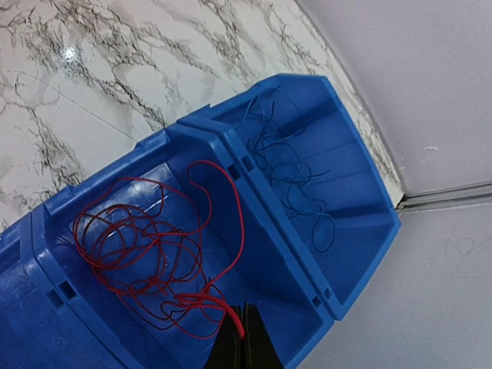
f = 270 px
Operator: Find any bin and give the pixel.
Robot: (273, 254)
